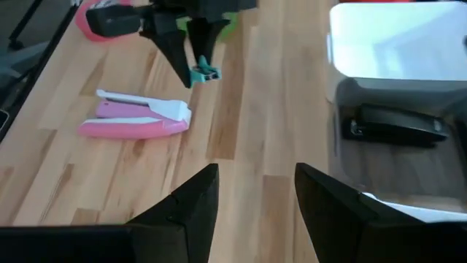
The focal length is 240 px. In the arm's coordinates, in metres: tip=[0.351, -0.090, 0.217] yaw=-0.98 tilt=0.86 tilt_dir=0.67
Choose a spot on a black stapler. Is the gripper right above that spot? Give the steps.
Black stapler: pixel (395, 128)
Where the gripper would land: (261, 229)
Error right in the image: about 0.178 m
Error up in the image: about 0.115 m
Image right, in the arm's axes = (cos(yaw), sin(yaw)) = (cos(-0.98), sin(-0.98)) = (0.557, -0.830)
Image up, in the arm's axes = (-sin(yaw), cos(yaw)) = (0.830, 0.557)
Move = error right * image right + error up * image up = 0.178 * (0.557, -0.830) + 0.115 * (0.830, 0.557) = (0.195, -0.084) m
Target = tip + move = (0.351, -0.090) + (0.195, -0.084) = (0.546, -0.174) m
Distance to move = sqrt(0.195^2 + (-0.084)^2) = 0.212 m
Lined up (within 0.02 m)? 0.212 >= 0.02, so no
